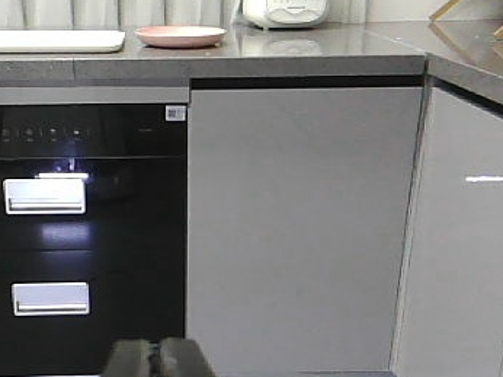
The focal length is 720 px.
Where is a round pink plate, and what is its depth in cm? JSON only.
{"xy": [162, 38], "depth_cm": 148.3}
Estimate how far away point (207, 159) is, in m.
1.462
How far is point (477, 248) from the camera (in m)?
1.218
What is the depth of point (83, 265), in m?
1.543
